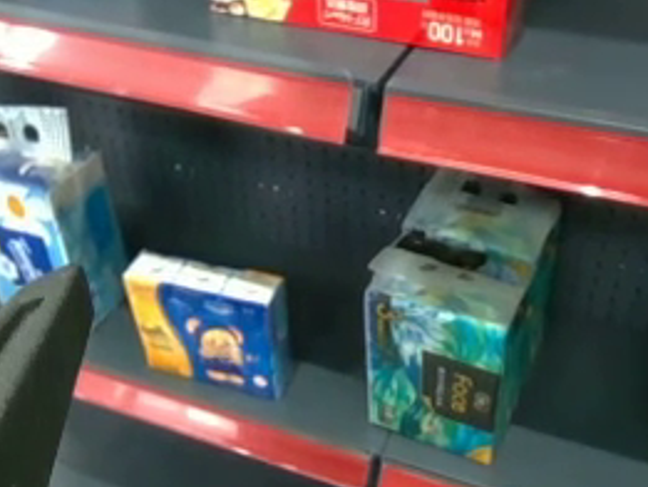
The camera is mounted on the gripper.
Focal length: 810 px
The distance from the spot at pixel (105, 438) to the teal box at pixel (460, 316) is 30 inches.
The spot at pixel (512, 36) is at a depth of 23 inches.
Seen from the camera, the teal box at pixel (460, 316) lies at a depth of 27 inches.
